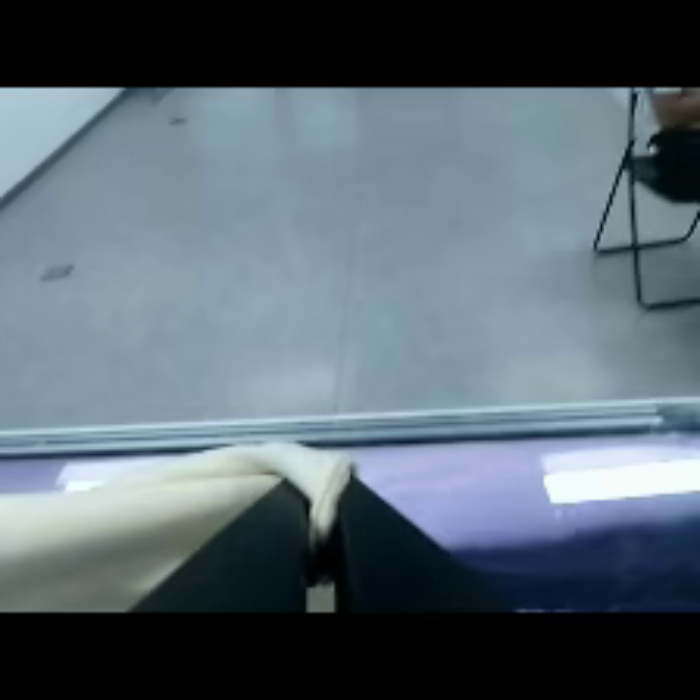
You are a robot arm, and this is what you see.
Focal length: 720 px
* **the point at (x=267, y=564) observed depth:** 4.3 in
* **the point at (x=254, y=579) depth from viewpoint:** 4.1 in
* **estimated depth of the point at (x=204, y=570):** 4.2 in
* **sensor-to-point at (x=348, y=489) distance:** 6.1 in
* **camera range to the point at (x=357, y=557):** 4.7 in
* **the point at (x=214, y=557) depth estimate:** 4.2 in
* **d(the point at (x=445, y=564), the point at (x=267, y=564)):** 1.1 in
